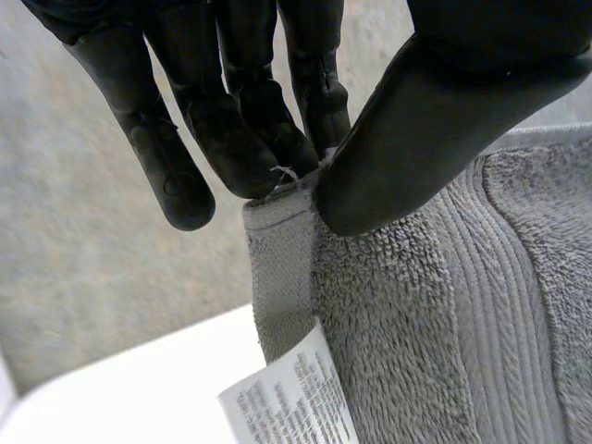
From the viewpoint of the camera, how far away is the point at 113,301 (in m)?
0.57

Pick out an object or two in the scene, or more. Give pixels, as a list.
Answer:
- white label [291, 399]

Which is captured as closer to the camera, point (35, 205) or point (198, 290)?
point (35, 205)

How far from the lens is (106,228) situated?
0.56 m

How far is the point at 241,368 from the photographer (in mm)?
444

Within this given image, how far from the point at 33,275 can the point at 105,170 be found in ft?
0.61

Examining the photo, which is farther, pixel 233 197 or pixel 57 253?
pixel 233 197

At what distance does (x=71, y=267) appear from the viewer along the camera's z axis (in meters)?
0.55

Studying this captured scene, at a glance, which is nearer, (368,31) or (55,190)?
(55,190)

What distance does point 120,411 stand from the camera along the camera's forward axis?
41.5cm

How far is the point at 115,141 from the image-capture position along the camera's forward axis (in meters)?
0.56

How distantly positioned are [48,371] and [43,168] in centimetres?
30.3

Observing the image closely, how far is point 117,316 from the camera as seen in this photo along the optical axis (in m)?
0.57

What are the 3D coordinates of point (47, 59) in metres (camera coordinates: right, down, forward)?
(-0.360, -0.240, 0.520)

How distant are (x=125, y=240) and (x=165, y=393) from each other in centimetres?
25.7

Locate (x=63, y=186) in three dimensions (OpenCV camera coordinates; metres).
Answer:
(-0.348, -0.058, 0.537)

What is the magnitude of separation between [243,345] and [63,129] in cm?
41.2

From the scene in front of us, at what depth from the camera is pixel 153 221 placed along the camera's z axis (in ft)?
1.94
